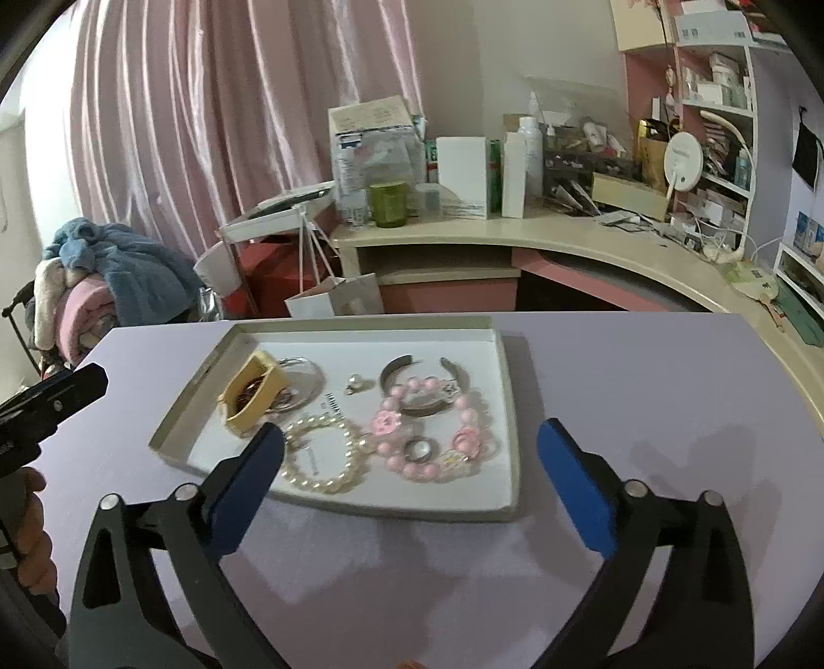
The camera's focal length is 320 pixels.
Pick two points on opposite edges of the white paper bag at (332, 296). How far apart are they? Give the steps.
Real size ≈ 20.2 cm
Opposite edges: (285, 300), (379, 293)
Apparent size = √((379 − 285)² + (300 − 293)²) = 94 px
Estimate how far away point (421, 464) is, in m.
0.203
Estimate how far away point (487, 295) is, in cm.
70.2
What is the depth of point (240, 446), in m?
0.231
